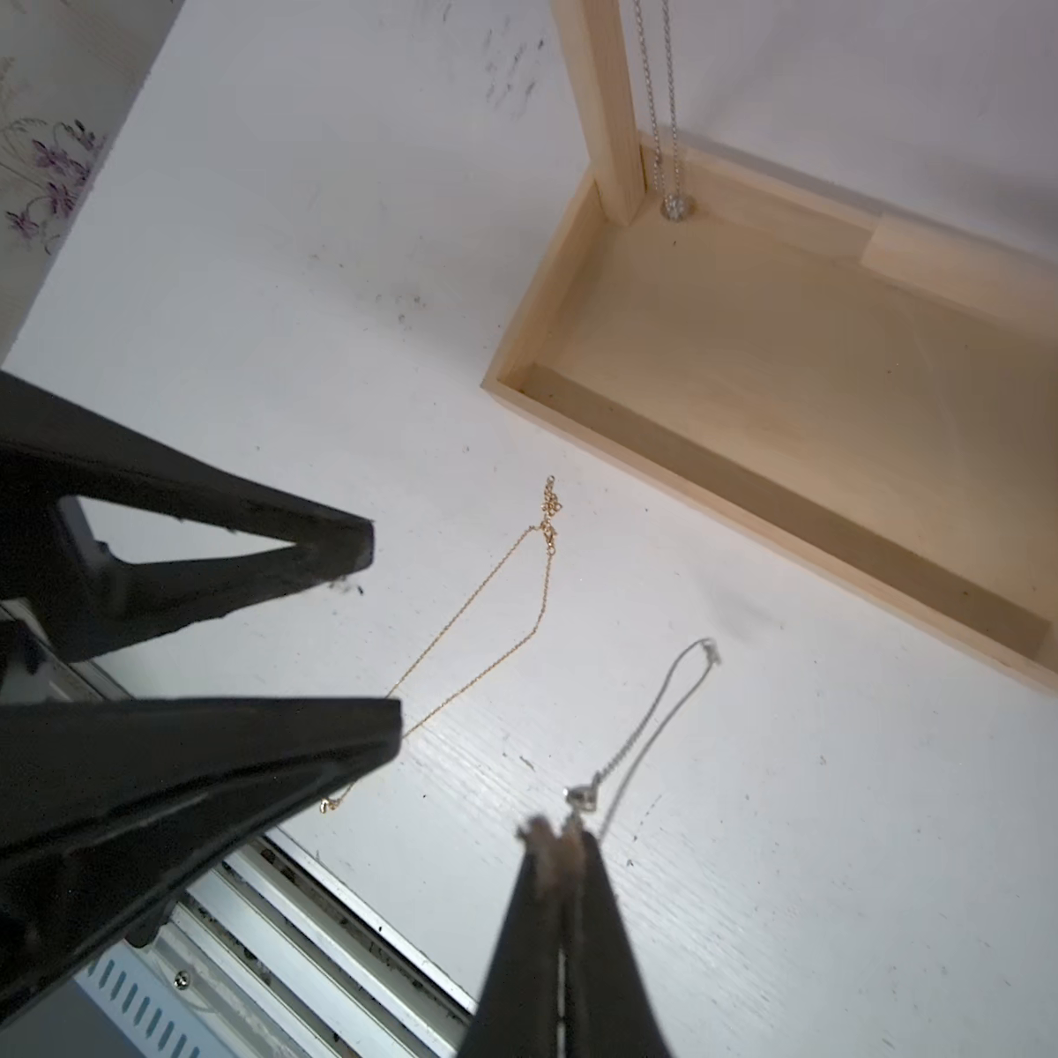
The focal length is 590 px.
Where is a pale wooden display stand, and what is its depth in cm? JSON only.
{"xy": [949, 416], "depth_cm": 29.7}
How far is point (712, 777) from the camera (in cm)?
30.7
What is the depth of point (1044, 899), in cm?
26.9
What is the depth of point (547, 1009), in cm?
6.3
